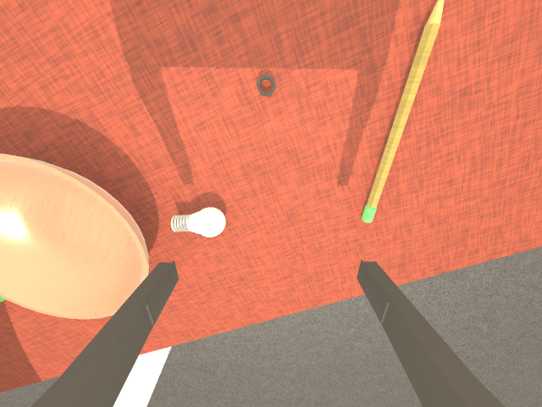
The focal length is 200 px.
Q: What distance along the pointing axis separates the jaws from the pencil seen at (x=404, y=108)?
A: 0.044m.
Q: Am I to the right of the bulb seen at (x=201, y=222), meaning I should slide left? (yes/no)
A: Yes.
Q: If the end effector travels 0.07m straight along where it's pointed, does it stop short of the nut seen at (x=259, y=83)? (yes/no)
A: No.
